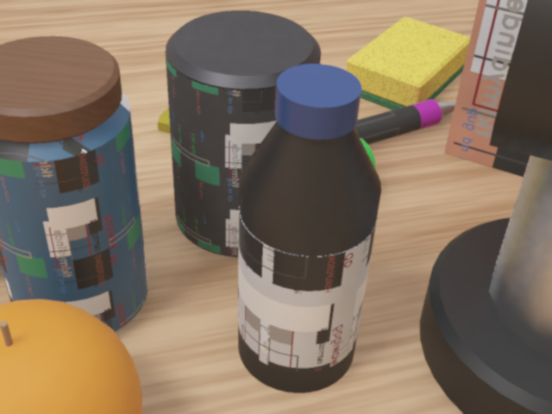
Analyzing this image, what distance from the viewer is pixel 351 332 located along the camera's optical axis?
12.57 inches

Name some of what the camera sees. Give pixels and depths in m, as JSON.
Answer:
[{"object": "sponge", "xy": [409, 64], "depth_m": 0.510}, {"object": "can", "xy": [224, 112], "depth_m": 0.333}]

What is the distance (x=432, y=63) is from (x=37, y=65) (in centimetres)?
30.5

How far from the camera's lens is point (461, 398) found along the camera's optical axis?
0.317 meters

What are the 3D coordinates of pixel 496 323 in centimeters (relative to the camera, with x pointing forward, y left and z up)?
(32.0, -9.5, -5.0)

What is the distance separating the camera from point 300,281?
284 millimetres

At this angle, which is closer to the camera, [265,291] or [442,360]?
[265,291]

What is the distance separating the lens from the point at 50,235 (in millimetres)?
296

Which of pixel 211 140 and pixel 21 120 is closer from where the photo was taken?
pixel 21 120

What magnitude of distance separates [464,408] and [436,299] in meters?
0.048

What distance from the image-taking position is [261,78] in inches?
12.82

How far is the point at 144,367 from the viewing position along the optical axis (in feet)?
1.106

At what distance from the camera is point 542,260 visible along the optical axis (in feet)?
0.945

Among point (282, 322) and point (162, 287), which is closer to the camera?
point (282, 322)

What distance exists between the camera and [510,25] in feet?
1.342

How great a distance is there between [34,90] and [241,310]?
0.124 meters

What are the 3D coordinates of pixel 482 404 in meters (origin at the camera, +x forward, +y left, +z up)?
(0.308, -0.086, -0.082)

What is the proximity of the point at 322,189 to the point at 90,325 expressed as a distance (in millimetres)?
97
